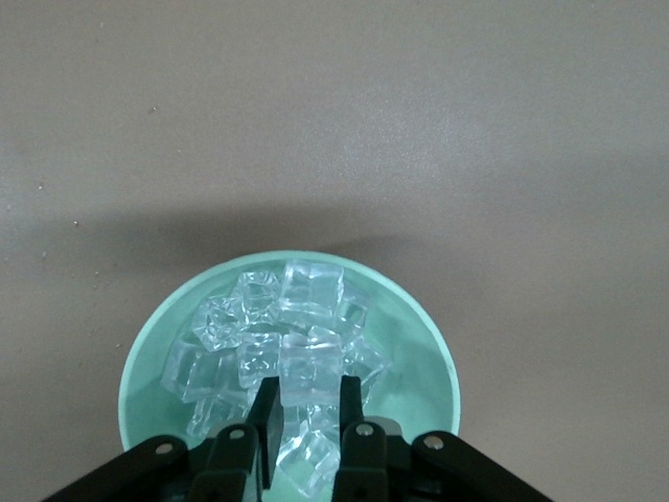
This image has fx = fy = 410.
Does pixel 340,100 or pixel 626,451 sit farther from the camera? pixel 626,451
In this picture, how far from the camera is pixel 567,324? 21.5cm
How far are pixel 340,87 and pixel 340,100 from each other? 0.6cm
Camera-to-pixel 340,87 range? 19.3cm
